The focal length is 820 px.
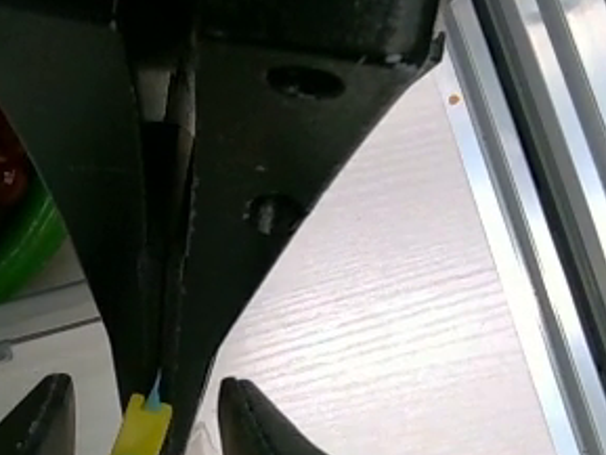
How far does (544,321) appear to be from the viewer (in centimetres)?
35.4

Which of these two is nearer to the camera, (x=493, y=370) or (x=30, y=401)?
(x=30, y=401)

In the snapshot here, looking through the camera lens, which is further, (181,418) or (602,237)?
(602,237)

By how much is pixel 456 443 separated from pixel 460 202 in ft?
0.326

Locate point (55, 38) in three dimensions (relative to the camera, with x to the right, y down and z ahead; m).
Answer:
(-0.025, -0.019, 0.080)

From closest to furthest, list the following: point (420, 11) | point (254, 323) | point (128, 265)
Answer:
point (420, 11) → point (128, 265) → point (254, 323)

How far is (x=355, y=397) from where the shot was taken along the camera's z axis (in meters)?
0.328

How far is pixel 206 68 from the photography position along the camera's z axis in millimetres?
82

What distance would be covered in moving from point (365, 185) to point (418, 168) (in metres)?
0.024

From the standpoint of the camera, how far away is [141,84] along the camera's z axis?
0.092 m

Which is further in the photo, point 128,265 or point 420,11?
point 128,265

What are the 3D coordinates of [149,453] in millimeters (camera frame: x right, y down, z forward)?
(-27, 40, 141)

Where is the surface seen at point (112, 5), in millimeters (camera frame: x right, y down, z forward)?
(-18, -21, 76)

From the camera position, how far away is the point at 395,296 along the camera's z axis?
13.50 inches

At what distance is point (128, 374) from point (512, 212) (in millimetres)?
255

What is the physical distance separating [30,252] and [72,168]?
202mm

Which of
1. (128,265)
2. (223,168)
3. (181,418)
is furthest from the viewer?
(181,418)

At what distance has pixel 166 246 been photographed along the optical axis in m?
0.125

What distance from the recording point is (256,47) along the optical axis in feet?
0.255

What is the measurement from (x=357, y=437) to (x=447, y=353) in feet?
0.166

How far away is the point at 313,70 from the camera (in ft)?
0.265

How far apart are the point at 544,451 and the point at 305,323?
0.348 ft

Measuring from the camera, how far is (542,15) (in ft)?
1.276
